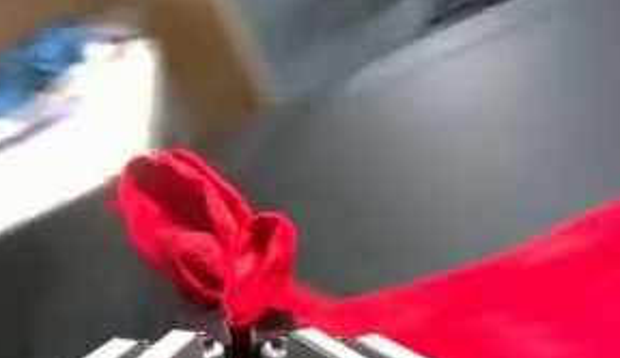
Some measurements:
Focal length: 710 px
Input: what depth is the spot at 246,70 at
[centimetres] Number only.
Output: 104.4
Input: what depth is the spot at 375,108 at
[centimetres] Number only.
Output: 54.1
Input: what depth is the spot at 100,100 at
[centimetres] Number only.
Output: 84.5
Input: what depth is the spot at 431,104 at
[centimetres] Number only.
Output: 51.4
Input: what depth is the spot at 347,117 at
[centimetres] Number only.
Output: 54.6
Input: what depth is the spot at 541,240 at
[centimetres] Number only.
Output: 33.5
